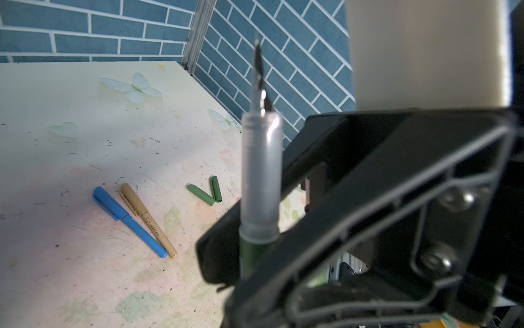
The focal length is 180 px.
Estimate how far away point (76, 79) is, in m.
0.354
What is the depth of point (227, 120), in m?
0.558
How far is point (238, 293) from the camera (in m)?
0.059
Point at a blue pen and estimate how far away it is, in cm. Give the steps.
Position in the image: (104, 199)
Edges: (94, 190), (164, 257)
Size in the image = √((164 − 94)² + (257 − 190)²) = 97 px
Physical size ≈ 13.4 cm
Depth = focal length × physical size ÷ size in the image = 180 × 13.4 ÷ 97 = 24.9 cm
